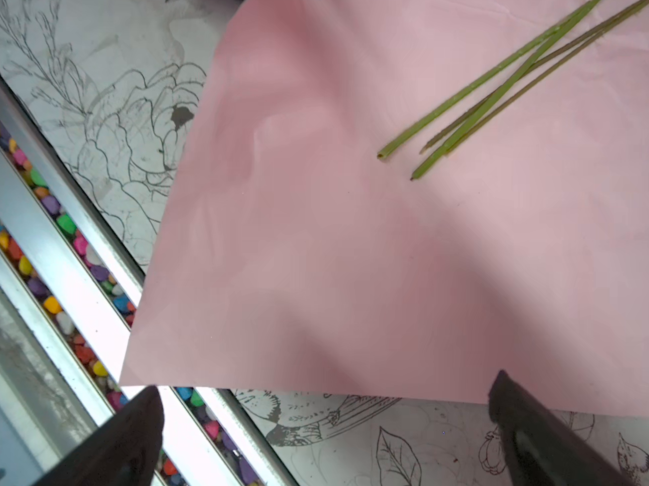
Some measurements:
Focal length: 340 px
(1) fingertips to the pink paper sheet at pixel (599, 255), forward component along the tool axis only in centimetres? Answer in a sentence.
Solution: For the fingertips to be even with the pink paper sheet, the arm must advance 13.5 cm.
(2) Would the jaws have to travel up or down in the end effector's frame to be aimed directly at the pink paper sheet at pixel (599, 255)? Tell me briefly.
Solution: Move the gripper down.
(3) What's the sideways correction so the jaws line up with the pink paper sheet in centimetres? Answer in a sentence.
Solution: Compared with the fingertips, the pink paper sheet sits off to the side by 19.3 cm right.
